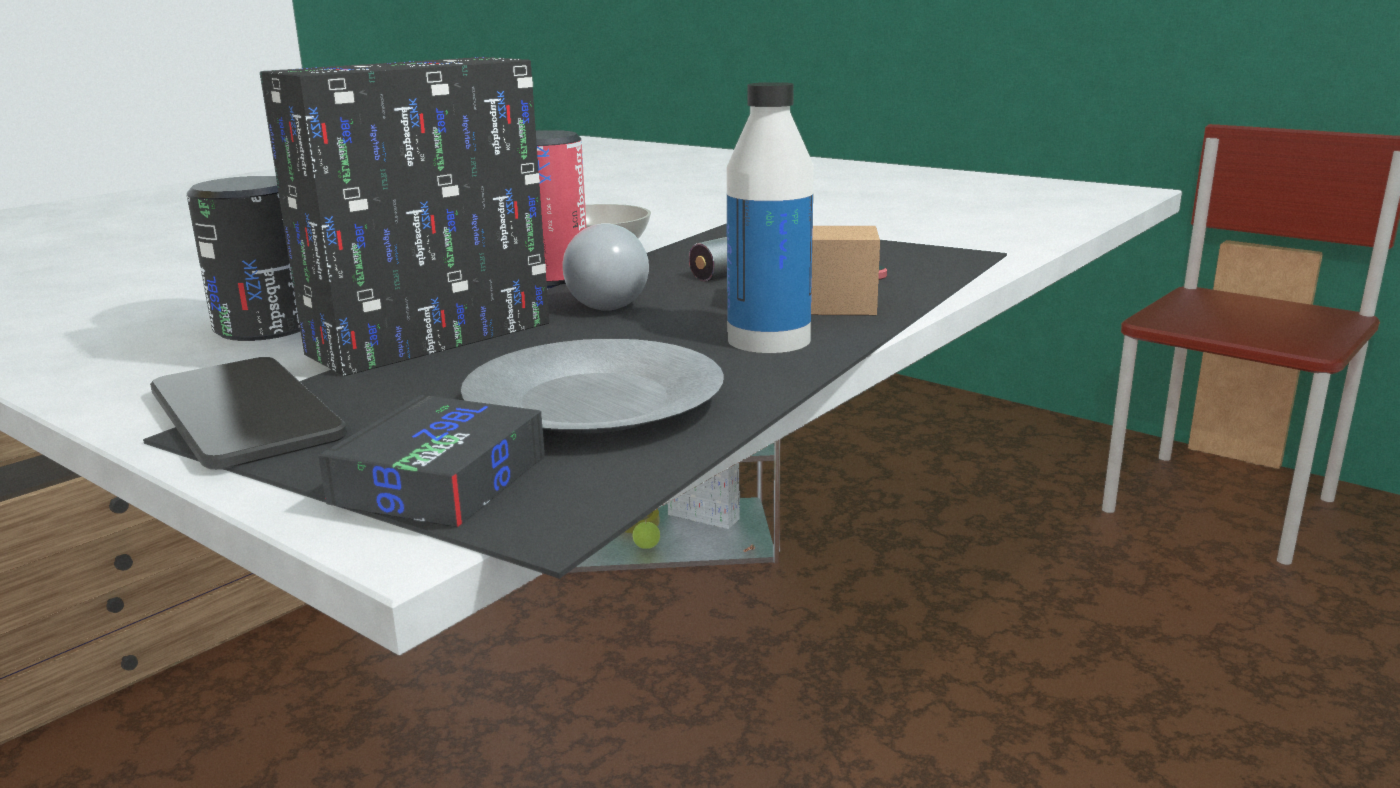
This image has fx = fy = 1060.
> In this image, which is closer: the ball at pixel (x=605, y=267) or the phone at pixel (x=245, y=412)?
the phone
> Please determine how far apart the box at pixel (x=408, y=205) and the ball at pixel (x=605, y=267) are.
155 millimetres
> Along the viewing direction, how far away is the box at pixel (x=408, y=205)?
697 millimetres
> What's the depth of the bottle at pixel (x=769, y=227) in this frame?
696 millimetres
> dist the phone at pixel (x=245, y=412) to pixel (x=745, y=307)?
320 millimetres
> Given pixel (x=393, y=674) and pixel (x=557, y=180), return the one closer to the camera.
pixel (x=557, y=180)
